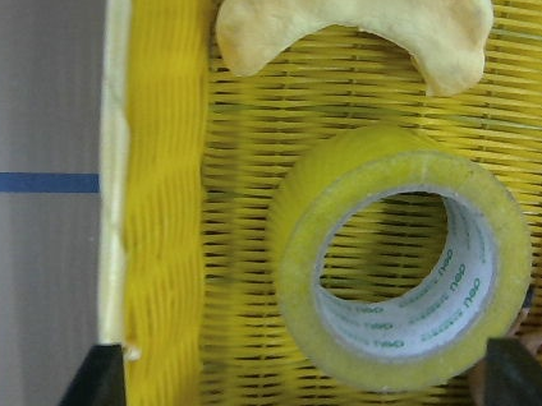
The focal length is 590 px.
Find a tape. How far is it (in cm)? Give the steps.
Location: (409, 341)
Edge pixels: (273, 203), (509, 324)
Apparent size = sqrt((509 - 273)^2 + (324 - 203)^2) = 265 px
Real size: about 11.9 cm
Depth = focal length * real size / apparent size = 590 * 11.9 / 265 = 26.5 cm
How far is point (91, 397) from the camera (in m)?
0.120
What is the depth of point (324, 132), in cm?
29.2
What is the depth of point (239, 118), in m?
0.286
